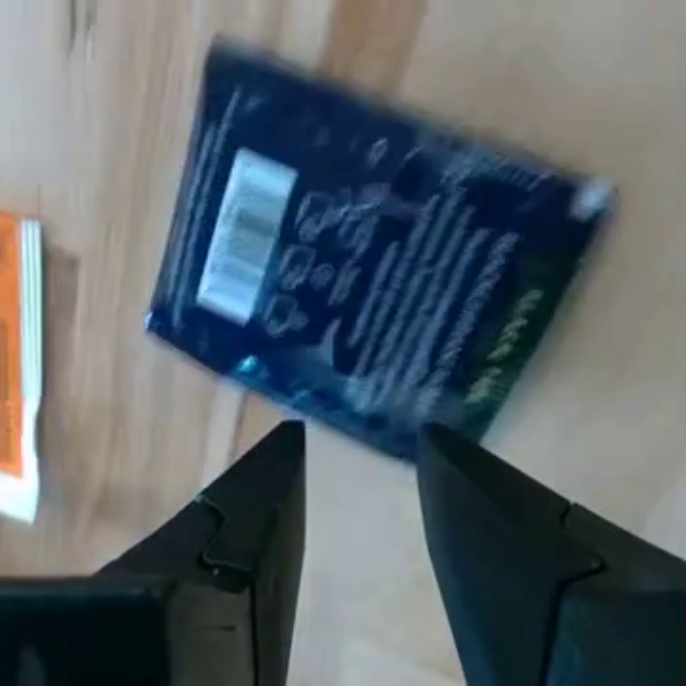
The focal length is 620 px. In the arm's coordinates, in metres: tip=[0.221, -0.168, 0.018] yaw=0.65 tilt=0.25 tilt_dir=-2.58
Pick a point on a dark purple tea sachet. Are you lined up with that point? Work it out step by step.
Dark purple tea sachet: at (380, 239)
Going straight down, the gripper lands at: (392, 398)
Offset right in the image ≈ -0.003 m
Offset up in the image ≈ 0.035 m
Image right, in the arm's axes = (cos(yaw), sin(yaw)) = (cos(0.65), sin(0.65)) = (0.796, 0.605)
Image up, in the arm's axes = (-sin(yaw), cos(yaw)) = (-0.605, 0.796)
Move = offset right × image right + offset up × image up = -0.003 × (0.796, 0.605) + 0.035 × (-0.605, 0.796) = (-0.024, 0.026) m
Goal = tip + move = (0.221, -0.168) + (-0.024, 0.026) = (0.197, -0.142) m
Distance to move = √((-0.024)² + 0.026²) = 0.035 m
Lined up (within 0.02 m)? 0.035 ≥ 0.02, so no
